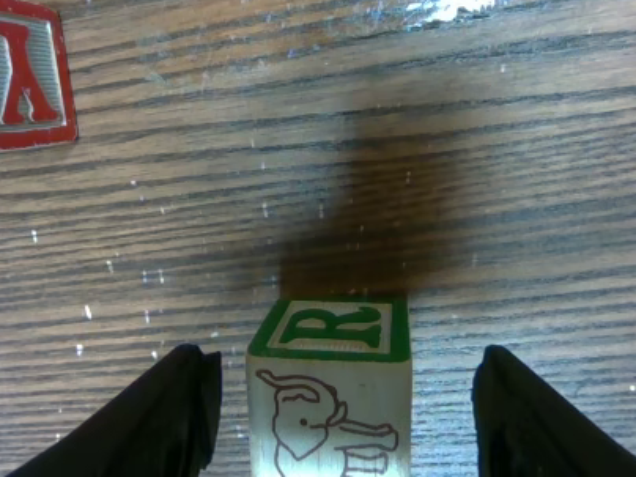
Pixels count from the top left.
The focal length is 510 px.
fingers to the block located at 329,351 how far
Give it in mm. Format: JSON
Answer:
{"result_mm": 8}
